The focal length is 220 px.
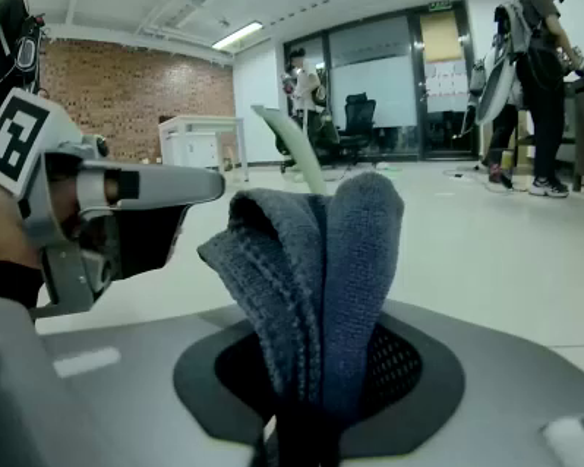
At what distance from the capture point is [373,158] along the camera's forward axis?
334.5cm

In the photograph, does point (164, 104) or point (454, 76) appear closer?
point (454, 76)

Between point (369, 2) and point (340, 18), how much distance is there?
636 mm

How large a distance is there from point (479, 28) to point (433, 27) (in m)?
0.722

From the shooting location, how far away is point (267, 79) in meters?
3.833

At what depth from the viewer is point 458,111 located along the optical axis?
2336 millimetres

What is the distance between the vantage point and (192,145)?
3.672 metres

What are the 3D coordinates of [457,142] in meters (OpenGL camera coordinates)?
(2.455, 1.271, -2.539)

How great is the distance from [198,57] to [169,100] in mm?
1214

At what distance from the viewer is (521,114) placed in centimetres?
151.6

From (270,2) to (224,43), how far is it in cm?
116.5

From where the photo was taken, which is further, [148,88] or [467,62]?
[148,88]

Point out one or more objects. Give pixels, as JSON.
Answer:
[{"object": "handle", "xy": [293, 144]}, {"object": "folded dark blue cloth", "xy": [313, 259]}]

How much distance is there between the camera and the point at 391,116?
9.831 ft

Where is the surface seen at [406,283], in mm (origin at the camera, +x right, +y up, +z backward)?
(275, -132, -508)

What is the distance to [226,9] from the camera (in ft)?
8.171

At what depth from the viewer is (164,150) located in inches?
90.26

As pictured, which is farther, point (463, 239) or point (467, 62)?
point (467, 62)
